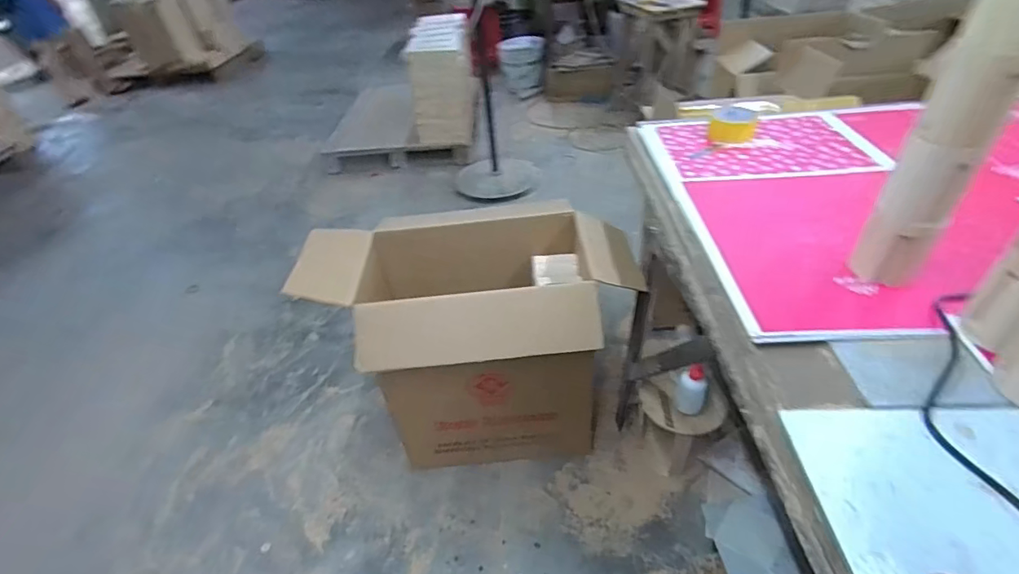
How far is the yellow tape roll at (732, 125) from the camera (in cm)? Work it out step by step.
Edges: (708, 125), (756, 125)
True size ≈ 10.5 cm
Apparent size = 756 - 708 = 48 px
Focal length ≈ 490 px
Distance from the camera = focal length × true size / apparent size = 490 × 10.5 / 48 = 107.2 cm
